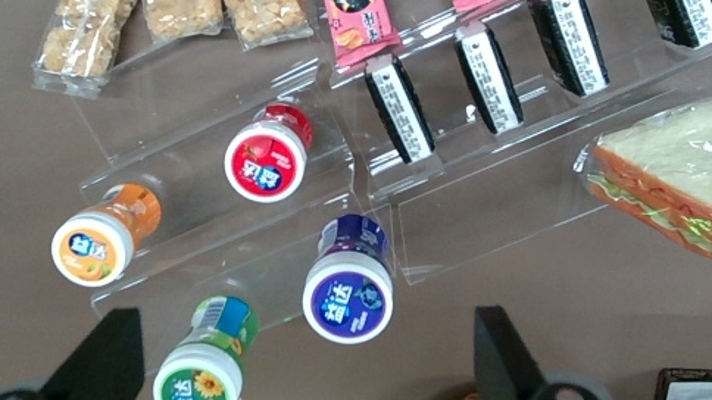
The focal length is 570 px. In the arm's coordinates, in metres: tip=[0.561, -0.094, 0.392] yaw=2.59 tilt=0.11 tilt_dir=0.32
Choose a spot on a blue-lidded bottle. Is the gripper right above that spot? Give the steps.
Blue-lidded bottle: pixel (349, 293)
Where the gripper would land: (369, 86)
Offset right in the picture ≈ -0.005 m
Offset up in the picture ≈ -0.089 m
Picture right, in the arm's axes = (cos(yaw), sin(yaw)) = (cos(2.59), sin(2.59)) = (-0.852, 0.524)
Picture up, in the arm's axes = (-sin(yaw), cos(yaw)) = (-0.524, -0.852)
Move = offset right × picture right + offset up × picture up = -0.005 × (-0.852, 0.524) + (-0.089) × (-0.524, -0.852) = (0.051, 0.073) m
New position = tip + move = (0.561, -0.094) + (0.051, 0.073) = (0.612, -0.021) m
Distance to move = √(0.051² + 0.073²) = 0.089 m
Lined up (within 0.02 m)? 0.089 ≥ 0.02, so no
